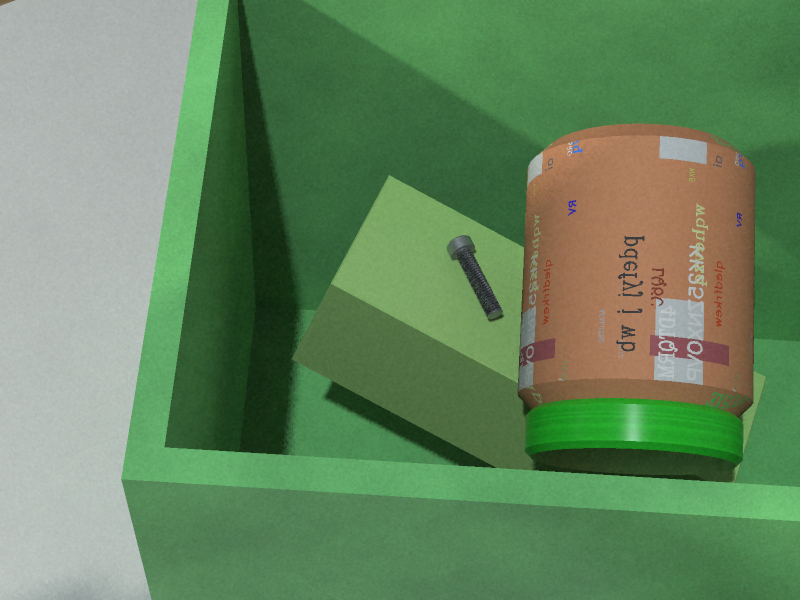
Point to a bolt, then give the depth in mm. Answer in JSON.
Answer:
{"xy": [474, 274], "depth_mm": 510}

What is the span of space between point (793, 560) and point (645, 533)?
0.045 meters

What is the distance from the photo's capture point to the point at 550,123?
55.1cm

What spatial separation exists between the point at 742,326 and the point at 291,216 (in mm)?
221

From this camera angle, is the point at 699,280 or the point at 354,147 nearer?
the point at 699,280

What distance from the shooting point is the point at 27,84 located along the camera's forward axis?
0.736 meters

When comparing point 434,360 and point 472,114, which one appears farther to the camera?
point 472,114

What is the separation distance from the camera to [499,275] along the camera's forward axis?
0.522m

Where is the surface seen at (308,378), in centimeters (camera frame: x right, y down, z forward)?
(-4.0, 3.5, 65.1)

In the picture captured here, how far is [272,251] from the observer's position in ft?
2.072

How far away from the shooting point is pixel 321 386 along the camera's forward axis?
650 mm

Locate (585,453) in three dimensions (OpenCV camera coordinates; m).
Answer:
(0.057, 0.047, 0.451)

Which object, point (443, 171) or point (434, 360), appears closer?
point (434, 360)

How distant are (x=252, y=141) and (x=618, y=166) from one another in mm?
172

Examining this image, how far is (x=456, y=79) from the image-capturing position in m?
0.533

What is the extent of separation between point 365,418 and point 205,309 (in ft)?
0.618

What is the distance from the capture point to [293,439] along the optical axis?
635mm

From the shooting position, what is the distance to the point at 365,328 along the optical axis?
513mm
